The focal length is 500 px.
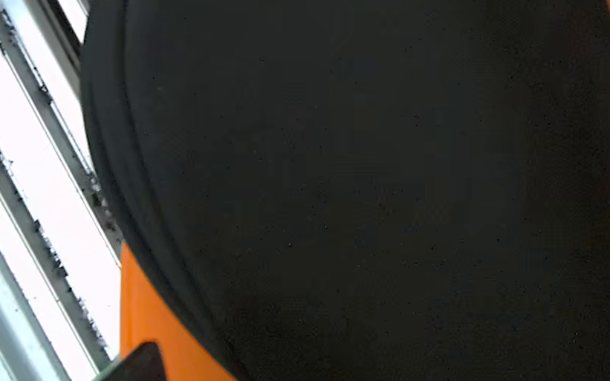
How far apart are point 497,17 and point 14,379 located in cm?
25.9

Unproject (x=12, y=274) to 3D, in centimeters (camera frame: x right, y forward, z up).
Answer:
(-13.0, 26.2, -3.2)

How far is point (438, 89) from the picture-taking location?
136 mm

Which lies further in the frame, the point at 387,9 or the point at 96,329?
the point at 96,329

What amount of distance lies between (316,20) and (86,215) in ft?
0.57

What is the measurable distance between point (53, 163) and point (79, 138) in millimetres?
15

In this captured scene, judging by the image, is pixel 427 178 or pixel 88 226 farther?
pixel 88 226

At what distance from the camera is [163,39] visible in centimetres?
12.8

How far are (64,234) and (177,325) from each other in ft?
0.46

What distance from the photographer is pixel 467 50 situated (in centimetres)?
13.5

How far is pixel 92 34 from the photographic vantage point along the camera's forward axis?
0.13 m

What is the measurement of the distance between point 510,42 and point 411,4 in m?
0.03

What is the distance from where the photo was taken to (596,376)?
0.16 m

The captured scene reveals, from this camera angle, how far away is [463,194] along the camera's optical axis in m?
0.14

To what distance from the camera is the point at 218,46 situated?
13.0cm

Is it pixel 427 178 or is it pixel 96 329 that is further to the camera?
pixel 96 329

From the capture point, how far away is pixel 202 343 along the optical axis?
0.475ft

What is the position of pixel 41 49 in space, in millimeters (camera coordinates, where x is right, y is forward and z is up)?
(-120, 247, 63)

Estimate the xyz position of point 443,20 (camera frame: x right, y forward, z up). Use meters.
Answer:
(0.040, 0.134, 0.045)

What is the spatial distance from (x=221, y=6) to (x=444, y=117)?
0.220 feet

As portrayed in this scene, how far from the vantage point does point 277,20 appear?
0.427ft
